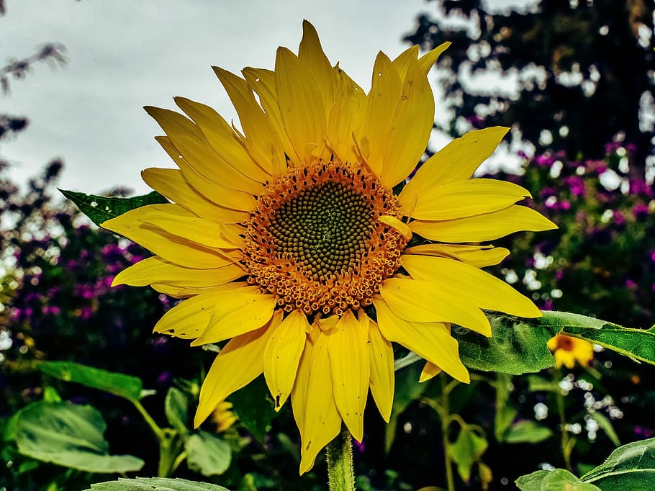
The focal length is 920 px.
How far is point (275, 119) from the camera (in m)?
0.50
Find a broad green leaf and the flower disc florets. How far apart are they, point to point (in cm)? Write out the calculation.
Broad green leaf: at (155, 484), depth ≈ 42.6 cm
Flower disc florets: at (323, 237), depth ≈ 51.4 cm
Offset in the image plane ≈ 13.9 cm
Depth offset = 51.4 - 42.6 = 8.8 cm
Total distance = √(offset in the image plane² + depth offset²) = √(13.9² + 8.8²) = 16.5 cm
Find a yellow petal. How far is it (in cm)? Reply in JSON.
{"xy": [483, 226], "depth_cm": 45.2}
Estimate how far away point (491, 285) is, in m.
0.43
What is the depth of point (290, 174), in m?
0.51
